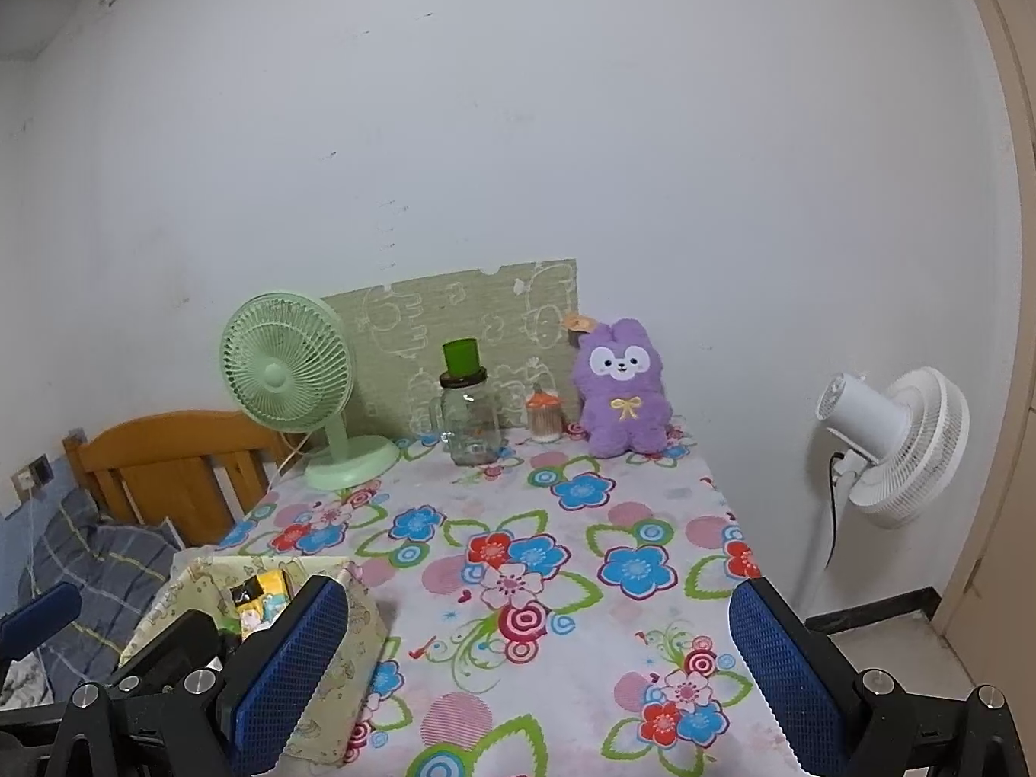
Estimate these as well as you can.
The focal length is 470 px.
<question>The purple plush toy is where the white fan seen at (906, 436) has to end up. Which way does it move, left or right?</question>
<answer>Left.</answer>
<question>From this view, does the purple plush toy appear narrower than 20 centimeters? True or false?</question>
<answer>True.</answer>
